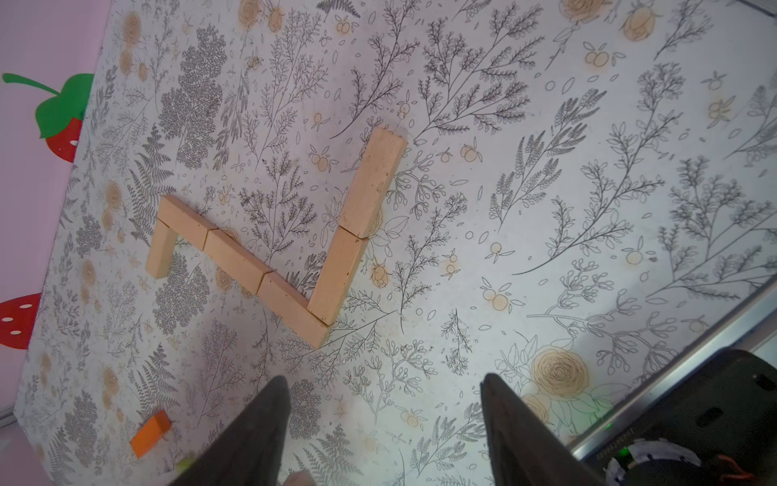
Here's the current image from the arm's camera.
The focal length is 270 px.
### how far to the short tan block located at <163, 240> from the fingertips
Options: 390 mm | 766 mm
390 mm

### where's the plain tan block located at <387, 146> from the tool tip, lateral vertical and depth
Options: 1 mm right; 49 mm up; 181 mm forward | 1 mm right; 49 mm down; 181 mm forward
1 mm right; 49 mm up; 181 mm forward

